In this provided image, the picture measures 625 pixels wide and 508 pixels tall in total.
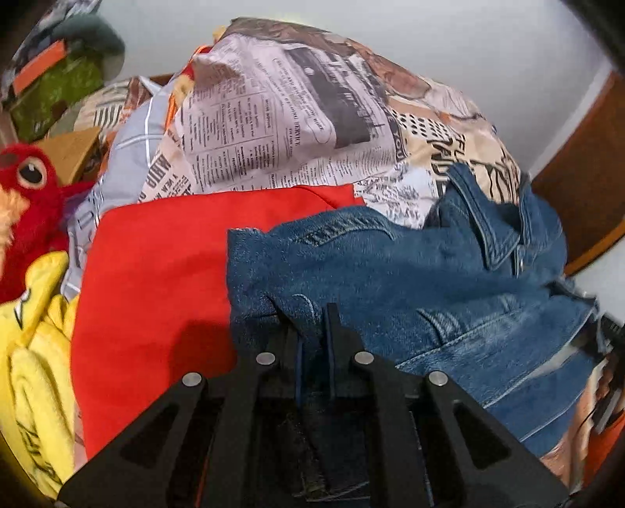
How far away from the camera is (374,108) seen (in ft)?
0.907

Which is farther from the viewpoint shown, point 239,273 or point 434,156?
point 434,156

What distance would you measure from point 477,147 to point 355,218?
0.325m

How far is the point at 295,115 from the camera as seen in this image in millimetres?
210

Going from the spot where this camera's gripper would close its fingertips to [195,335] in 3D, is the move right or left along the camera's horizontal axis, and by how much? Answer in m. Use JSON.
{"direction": "left", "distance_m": 0.065}

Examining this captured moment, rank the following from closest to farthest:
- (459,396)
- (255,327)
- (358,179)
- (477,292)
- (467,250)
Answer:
(459,396)
(255,327)
(477,292)
(467,250)
(358,179)

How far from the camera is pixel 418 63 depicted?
829 mm

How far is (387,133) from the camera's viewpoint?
285 millimetres

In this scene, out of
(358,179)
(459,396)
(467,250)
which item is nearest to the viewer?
(459,396)

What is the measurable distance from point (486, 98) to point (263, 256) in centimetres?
161.1

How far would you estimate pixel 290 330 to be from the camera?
0.095 metres

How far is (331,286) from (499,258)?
0.157 m

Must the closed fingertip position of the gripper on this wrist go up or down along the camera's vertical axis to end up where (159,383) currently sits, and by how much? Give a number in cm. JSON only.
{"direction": "down", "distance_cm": 3.6}

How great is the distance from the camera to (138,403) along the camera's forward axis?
0.267 feet

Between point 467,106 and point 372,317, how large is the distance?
56.5cm

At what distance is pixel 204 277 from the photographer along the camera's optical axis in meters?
0.132

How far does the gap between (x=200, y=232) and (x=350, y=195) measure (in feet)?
0.351

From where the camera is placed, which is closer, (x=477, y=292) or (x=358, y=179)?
(x=477, y=292)

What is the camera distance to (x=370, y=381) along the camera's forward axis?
2.57 inches

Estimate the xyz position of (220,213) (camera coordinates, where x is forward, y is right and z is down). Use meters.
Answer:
(0.153, -0.063, -0.026)

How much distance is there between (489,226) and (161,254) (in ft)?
0.826

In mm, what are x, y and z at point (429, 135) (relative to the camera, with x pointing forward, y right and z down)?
(310, 182, -181)

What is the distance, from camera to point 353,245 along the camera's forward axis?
0.446 ft

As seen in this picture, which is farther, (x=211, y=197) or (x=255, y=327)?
(x=211, y=197)

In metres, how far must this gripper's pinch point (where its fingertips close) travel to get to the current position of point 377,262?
0.047

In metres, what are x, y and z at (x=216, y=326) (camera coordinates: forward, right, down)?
(0.122, -0.054, 0.042)

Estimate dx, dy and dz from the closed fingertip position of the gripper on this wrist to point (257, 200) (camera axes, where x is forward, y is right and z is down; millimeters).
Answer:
(33, -39, -71)
